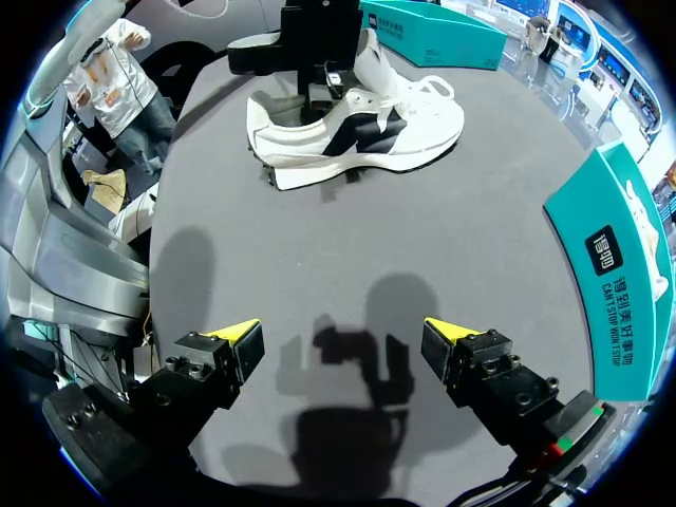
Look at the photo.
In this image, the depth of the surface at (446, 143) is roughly 0.261 m.
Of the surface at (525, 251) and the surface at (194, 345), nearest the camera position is the surface at (194, 345).
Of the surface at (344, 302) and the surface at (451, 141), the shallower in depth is the surface at (344, 302).
